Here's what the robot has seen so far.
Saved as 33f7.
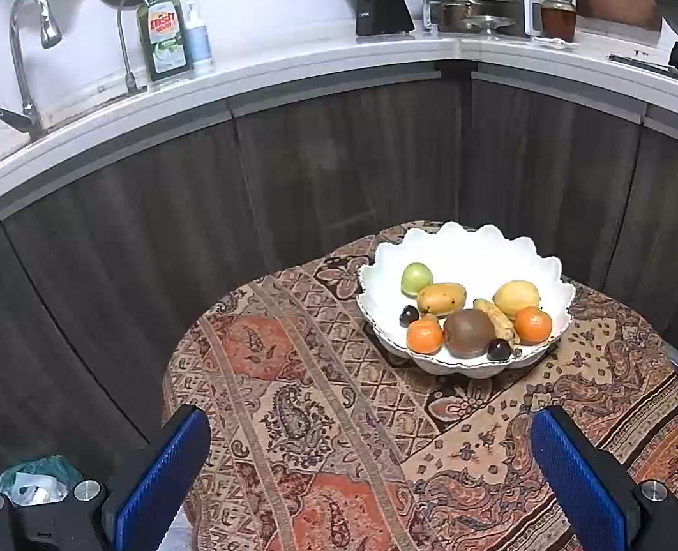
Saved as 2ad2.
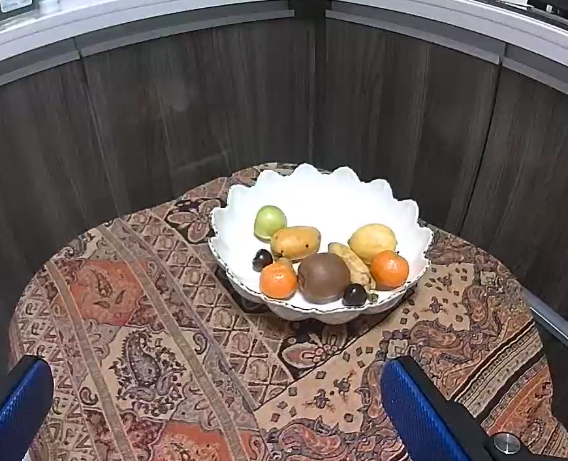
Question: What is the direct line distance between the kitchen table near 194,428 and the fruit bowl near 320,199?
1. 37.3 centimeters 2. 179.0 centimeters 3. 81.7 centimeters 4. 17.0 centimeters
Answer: 1

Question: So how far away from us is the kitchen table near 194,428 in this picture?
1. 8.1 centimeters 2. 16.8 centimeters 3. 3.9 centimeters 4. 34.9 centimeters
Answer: 4

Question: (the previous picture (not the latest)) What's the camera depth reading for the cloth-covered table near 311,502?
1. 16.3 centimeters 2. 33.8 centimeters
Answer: 2

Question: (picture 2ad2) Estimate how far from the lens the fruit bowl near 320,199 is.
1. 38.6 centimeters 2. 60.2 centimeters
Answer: 2

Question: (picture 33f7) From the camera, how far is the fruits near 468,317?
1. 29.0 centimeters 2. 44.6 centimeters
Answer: 2

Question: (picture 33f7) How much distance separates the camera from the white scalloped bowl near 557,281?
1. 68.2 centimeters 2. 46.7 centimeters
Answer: 2

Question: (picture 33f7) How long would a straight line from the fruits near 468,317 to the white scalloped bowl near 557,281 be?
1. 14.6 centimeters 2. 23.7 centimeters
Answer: 1

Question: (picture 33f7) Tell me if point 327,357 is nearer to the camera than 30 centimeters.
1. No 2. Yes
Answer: 1

